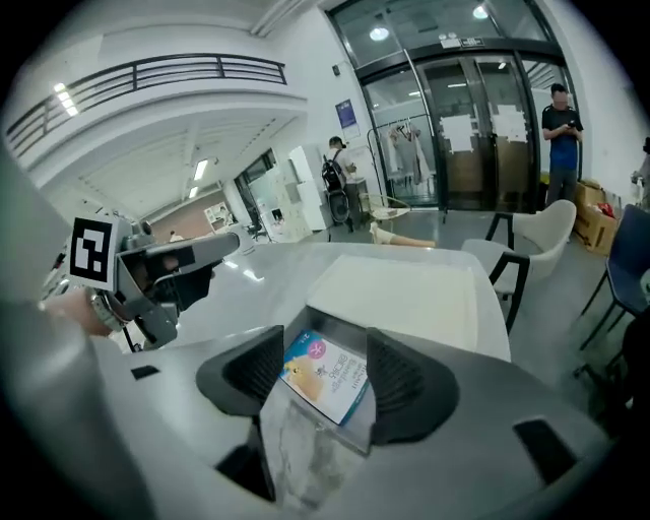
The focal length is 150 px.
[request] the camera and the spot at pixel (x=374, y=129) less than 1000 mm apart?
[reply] no
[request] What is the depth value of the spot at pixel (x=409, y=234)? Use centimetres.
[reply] 195.2 cm
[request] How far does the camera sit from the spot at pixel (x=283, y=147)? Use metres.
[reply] 3.044 m
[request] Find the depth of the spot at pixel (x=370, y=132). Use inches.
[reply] 80.3 in
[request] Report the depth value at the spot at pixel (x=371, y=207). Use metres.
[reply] 2.745 m
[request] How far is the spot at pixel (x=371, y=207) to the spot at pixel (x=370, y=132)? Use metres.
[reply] 1.304 m
